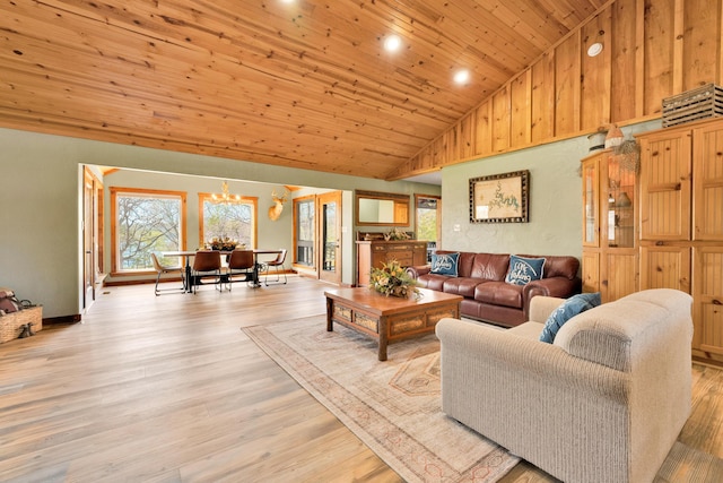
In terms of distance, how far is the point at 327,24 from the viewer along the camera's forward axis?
344 cm

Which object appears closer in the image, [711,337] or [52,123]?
[711,337]

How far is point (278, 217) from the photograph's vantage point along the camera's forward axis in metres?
9.12

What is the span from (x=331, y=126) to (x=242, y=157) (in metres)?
1.63

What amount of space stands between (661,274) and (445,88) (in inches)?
138

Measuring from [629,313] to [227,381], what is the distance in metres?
2.56

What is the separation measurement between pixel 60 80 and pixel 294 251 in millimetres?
6521

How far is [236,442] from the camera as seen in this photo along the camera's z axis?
1.77 meters

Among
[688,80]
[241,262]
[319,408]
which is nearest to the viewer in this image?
[319,408]

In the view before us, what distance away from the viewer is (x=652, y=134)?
3.03 metres

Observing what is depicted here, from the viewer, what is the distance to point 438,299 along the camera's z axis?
3291 mm

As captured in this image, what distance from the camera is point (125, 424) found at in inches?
76.1

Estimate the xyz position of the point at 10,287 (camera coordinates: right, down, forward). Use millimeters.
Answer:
(-4202, 555, 3871)

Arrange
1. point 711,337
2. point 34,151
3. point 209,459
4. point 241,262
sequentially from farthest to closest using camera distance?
point 241,262
point 34,151
point 711,337
point 209,459

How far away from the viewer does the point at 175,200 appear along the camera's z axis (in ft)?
25.8

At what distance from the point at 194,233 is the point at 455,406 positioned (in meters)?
7.83

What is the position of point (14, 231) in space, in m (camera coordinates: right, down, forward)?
(-4.17, -0.12, 3.88)

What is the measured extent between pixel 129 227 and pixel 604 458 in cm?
883

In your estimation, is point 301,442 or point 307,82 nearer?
point 301,442

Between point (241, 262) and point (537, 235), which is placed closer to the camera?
point (537, 235)

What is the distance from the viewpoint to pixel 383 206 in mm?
7777

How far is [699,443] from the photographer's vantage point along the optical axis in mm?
1747

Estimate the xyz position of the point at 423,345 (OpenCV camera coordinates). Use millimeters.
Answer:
(620, 1047, 3256)
